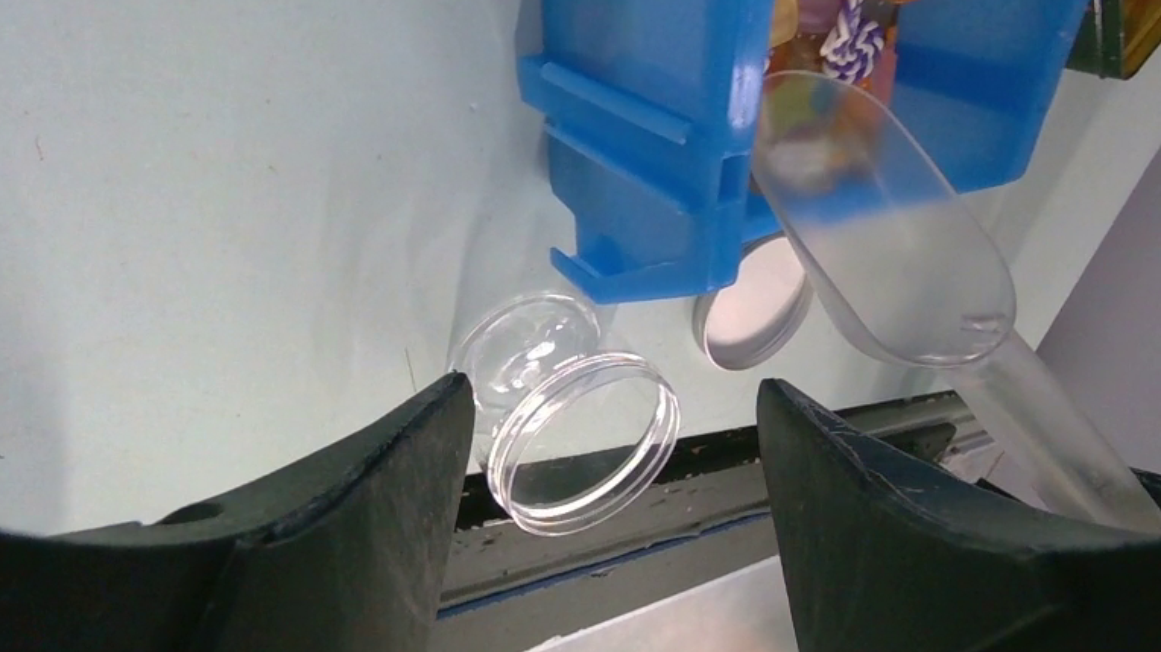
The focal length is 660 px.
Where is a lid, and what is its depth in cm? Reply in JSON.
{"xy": [748, 316], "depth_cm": 37.7}
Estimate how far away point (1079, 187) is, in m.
0.561
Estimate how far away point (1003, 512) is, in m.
0.073
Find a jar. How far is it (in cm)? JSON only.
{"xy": [561, 476], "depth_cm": 35.7}
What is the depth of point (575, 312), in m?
0.303
